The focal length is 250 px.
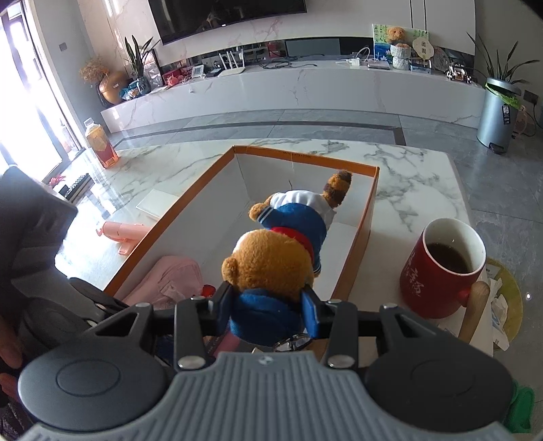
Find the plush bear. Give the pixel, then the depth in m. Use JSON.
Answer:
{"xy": [275, 251], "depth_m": 0.120}

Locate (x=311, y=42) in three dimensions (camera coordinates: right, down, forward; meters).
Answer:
(0.330, -1.377, 1.494)

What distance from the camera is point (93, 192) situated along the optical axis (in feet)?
2.090

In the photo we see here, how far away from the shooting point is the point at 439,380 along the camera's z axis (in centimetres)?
4.3

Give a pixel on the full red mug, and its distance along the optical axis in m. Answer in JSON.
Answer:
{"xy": [441, 271], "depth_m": 0.201}

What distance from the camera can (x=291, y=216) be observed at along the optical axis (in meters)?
0.143

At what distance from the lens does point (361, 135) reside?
1.297m

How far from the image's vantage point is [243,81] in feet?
5.270

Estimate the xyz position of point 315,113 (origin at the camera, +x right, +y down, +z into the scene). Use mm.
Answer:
(326, -769, 1563)

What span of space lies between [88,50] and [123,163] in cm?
260.9

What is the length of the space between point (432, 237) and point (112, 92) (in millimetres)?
2829

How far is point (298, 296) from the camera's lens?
117mm

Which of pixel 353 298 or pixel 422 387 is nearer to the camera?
pixel 422 387

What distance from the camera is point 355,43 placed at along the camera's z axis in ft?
4.550

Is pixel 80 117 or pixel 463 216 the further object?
pixel 80 117

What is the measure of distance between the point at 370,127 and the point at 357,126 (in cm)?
8.0

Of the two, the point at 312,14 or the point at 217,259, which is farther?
the point at 312,14

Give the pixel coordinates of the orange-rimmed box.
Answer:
(357, 249)

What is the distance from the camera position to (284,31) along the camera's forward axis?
1427mm

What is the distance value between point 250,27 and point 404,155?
1719mm
